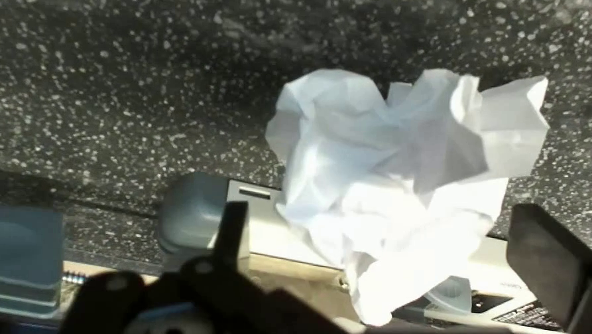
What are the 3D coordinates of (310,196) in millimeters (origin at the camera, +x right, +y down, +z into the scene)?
(4, 9, 148)

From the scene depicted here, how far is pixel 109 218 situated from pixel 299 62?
0.152m

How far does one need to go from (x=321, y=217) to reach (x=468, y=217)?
0.051m

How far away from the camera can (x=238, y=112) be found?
189 mm

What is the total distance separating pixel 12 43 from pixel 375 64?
12.4 centimetres

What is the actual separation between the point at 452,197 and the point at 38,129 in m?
0.165

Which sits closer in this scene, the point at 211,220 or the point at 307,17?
the point at 307,17

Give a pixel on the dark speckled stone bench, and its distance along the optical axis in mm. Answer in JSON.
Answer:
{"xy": [94, 54], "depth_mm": 166}

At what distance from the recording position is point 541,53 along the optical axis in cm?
16.2

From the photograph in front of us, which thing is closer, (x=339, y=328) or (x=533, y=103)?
(x=339, y=328)

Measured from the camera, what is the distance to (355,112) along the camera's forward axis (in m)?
0.147

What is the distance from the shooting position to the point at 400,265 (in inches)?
7.10

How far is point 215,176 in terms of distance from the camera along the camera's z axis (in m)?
0.225

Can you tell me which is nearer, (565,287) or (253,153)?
(565,287)

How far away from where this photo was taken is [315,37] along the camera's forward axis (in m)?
0.158

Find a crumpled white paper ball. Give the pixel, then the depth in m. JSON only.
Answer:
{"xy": [392, 154], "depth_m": 0.143}

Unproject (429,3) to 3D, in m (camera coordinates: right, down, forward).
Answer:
(0.041, -0.050, 0.147)

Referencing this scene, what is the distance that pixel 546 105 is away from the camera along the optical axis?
0.600ft

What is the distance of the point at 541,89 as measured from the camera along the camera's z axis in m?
0.158
